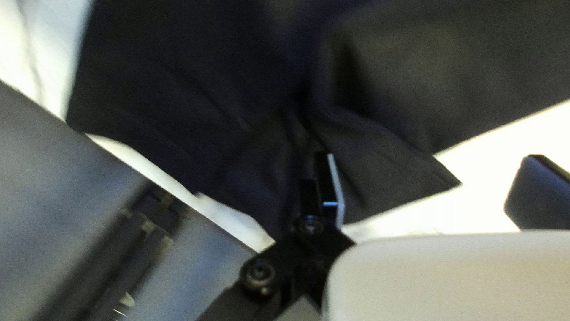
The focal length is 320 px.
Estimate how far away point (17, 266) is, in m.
0.221
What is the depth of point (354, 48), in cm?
15.9
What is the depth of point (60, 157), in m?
0.269
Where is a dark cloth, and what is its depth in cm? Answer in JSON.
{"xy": [234, 85], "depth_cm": 18.7}
